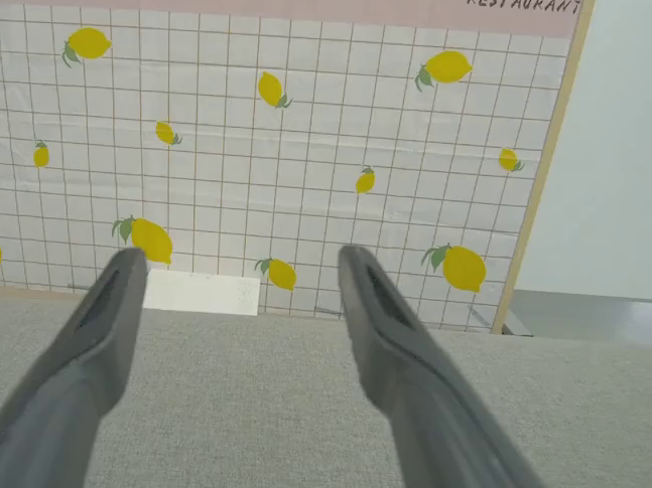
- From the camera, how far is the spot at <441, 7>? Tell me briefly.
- The spot at <441, 7> lies at roughly 0.796 m from the camera.
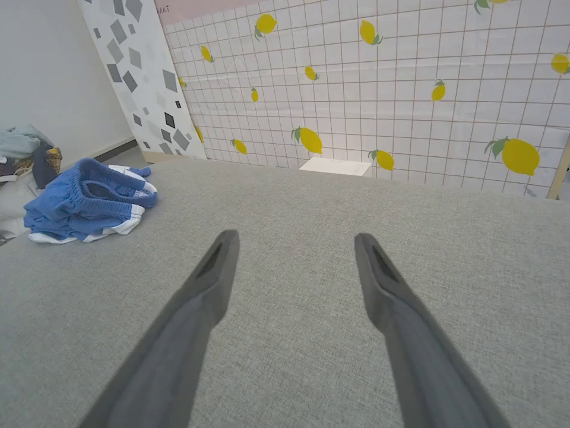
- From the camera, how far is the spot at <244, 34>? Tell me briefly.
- The spot at <244, 34> lies at roughly 0.914 m from the camera.
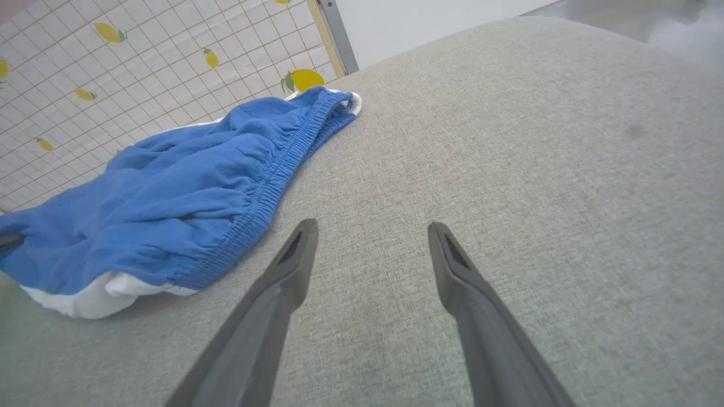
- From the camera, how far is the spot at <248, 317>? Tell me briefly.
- The spot at <248, 317> lies at roughly 0.067 m from the camera.
